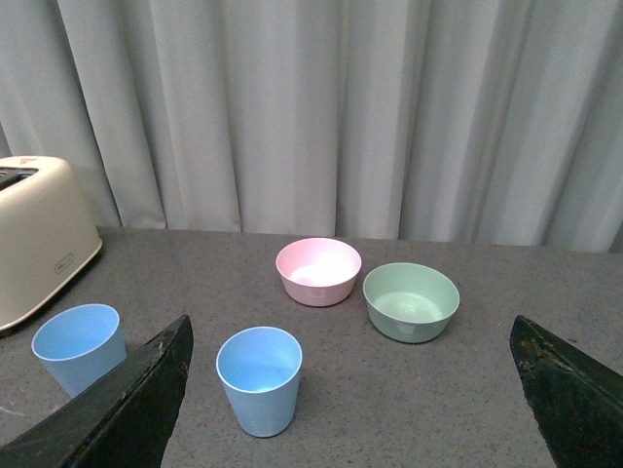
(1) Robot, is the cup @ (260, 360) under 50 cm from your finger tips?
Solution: Yep.
